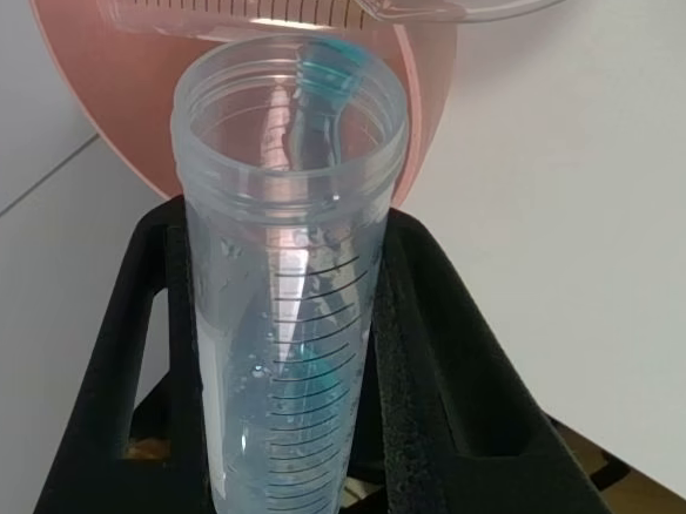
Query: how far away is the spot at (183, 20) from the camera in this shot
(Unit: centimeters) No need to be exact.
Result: 25 centimeters.
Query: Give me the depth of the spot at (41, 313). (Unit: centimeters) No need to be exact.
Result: 50 centimeters.
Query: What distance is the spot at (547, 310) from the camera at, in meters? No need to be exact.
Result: 0.34 meters.
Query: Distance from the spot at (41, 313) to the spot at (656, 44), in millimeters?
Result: 411 millimeters.
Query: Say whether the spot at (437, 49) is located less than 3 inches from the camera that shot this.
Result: No.
